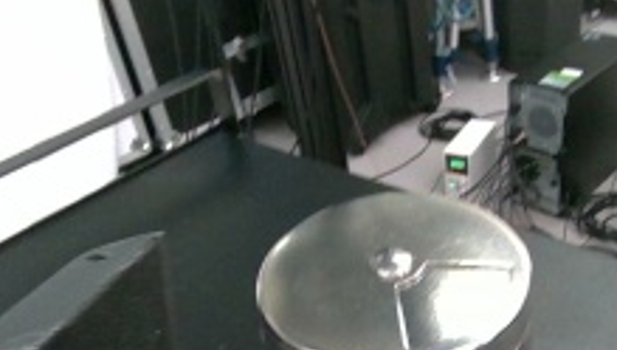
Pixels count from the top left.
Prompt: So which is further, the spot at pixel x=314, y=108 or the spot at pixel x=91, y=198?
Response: the spot at pixel x=314, y=108

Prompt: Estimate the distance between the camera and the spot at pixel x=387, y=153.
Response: 1971 mm

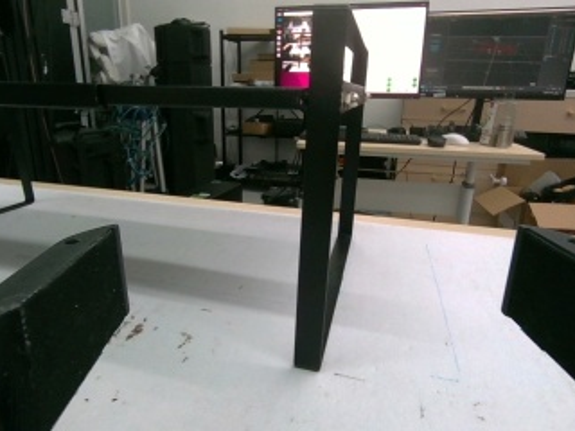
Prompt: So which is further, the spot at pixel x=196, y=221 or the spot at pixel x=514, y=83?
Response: the spot at pixel x=514, y=83

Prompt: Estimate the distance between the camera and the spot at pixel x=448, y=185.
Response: 1743 mm

